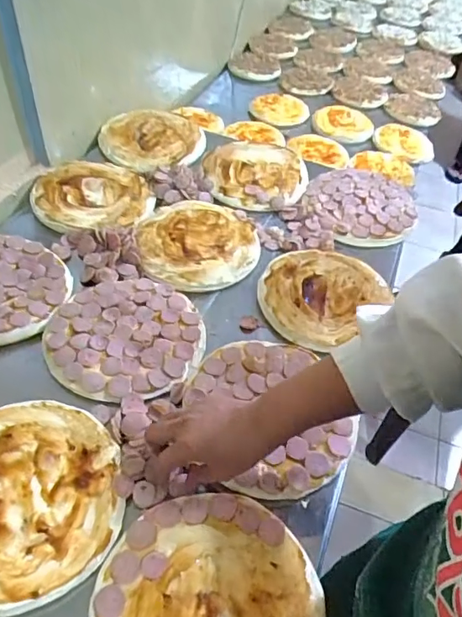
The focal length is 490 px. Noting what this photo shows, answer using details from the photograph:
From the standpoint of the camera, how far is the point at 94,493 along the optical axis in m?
0.489

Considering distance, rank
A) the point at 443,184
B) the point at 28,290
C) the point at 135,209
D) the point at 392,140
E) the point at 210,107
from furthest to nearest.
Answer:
1. the point at 443,184
2. the point at 210,107
3. the point at 392,140
4. the point at 135,209
5. the point at 28,290

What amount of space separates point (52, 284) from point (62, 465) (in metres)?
0.282

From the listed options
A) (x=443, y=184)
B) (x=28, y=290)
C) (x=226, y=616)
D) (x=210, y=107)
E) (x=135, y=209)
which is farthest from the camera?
(x=443, y=184)

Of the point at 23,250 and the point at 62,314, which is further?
the point at 23,250

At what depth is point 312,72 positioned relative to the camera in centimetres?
149.7

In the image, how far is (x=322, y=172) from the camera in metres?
0.967

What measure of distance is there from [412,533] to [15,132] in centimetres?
81.6

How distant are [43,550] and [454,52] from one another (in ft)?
6.688

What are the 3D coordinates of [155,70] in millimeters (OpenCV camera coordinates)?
(-177, -559, 1146)

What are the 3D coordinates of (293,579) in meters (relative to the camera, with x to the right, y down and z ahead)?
(0.058, 0.252, 0.453)

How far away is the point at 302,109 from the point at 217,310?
2.777 feet

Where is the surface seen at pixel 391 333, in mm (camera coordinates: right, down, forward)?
(131, 20, 399)

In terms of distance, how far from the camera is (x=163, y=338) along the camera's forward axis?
629mm

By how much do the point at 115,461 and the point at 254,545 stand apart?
0.165 m

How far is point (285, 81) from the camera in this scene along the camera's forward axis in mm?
1445

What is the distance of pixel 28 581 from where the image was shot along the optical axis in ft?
1.412

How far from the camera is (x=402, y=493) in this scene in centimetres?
143.3

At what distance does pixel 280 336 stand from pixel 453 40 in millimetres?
1757

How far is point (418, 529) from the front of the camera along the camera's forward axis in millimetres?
415

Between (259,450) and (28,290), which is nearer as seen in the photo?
(259,450)

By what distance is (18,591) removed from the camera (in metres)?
0.424

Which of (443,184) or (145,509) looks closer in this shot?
(145,509)
